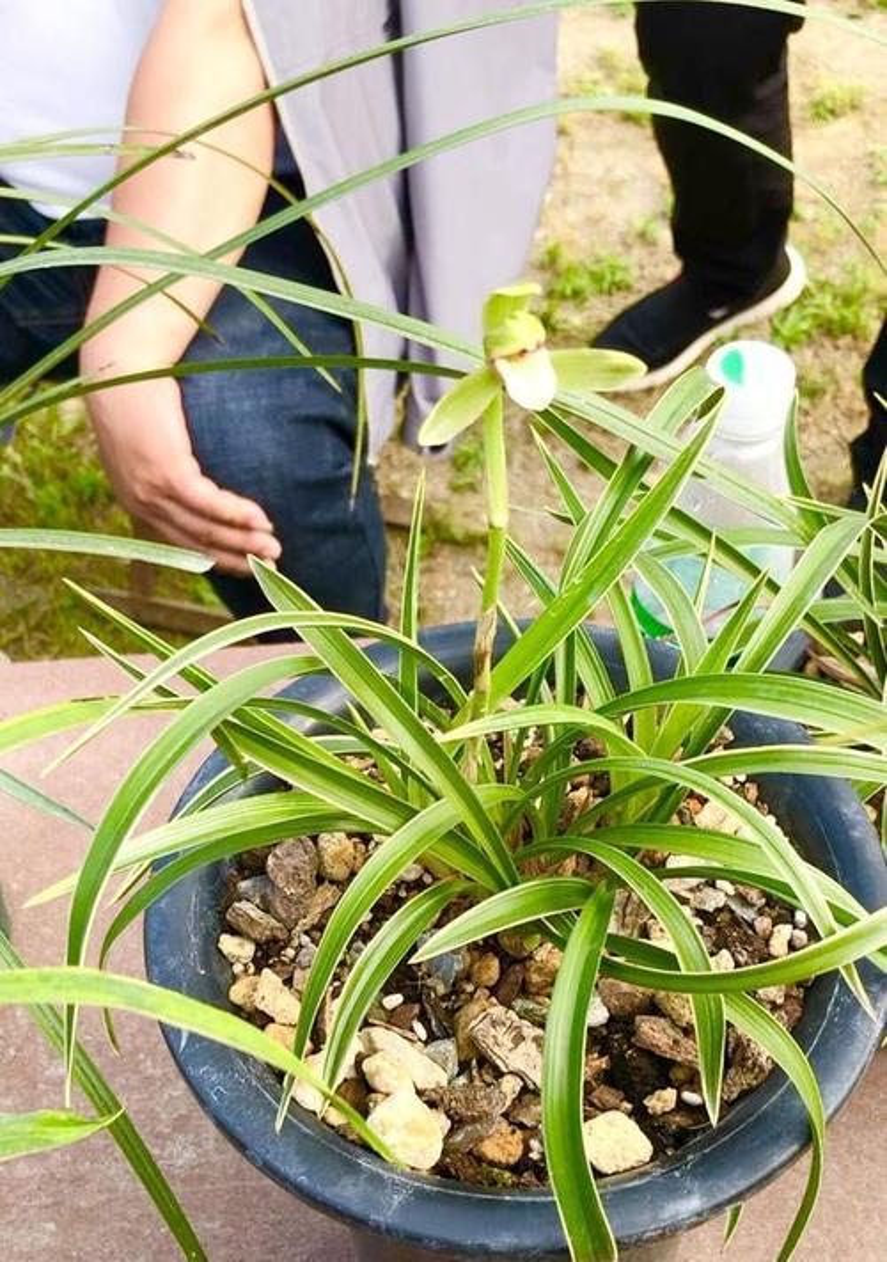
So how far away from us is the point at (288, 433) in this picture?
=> 1298 mm
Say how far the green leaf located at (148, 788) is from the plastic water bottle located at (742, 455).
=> 598 mm
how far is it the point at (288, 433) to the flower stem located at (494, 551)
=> 625 mm
